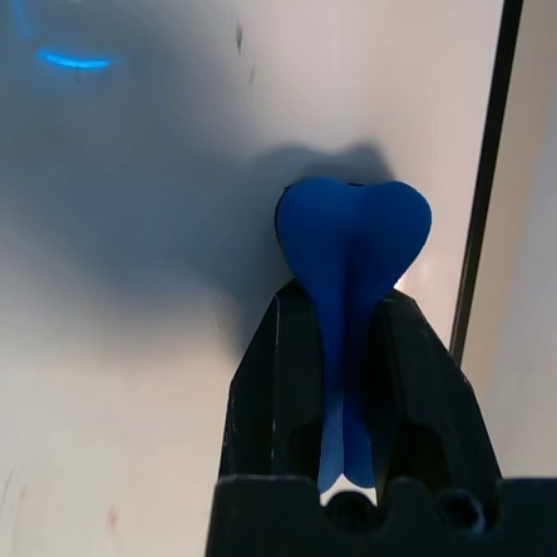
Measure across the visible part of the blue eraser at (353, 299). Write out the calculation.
Real size ≈ 6.7 cm
Opposite edges: (353, 185), (353, 479)
Size in the image = 479 - 185 = 294 px
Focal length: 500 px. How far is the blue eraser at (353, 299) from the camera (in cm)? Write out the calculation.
Depth = focal length * real size / size in the image = 500 * 6.7 / 294 = 11.4 cm
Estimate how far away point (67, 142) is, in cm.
9.6
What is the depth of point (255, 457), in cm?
7.2
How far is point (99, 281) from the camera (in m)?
0.110
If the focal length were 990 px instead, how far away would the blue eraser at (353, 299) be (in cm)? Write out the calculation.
Depth = focal length * real size / size in the image = 990 * 6.7 / 294 = 22.6 cm
